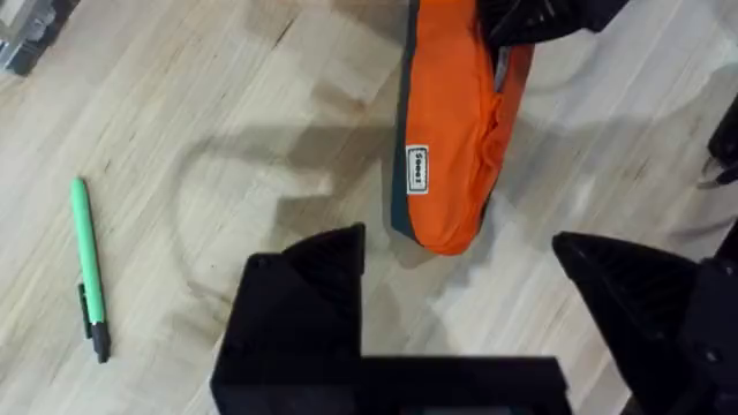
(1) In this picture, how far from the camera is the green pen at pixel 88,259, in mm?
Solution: 323 mm from the camera.
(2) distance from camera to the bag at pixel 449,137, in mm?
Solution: About 295 mm.
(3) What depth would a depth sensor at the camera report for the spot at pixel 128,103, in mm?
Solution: Somewhere near 331 mm.
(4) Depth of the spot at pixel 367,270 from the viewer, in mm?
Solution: The spot at pixel 367,270 sits about 363 mm away.
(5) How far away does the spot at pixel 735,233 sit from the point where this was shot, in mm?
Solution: Roughly 414 mm from the viewpoint.
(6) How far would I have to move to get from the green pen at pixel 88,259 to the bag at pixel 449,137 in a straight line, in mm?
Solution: 288 mm
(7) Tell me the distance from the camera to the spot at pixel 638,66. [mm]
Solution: Somewhere near 391 mm.
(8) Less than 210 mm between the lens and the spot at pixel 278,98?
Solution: nope
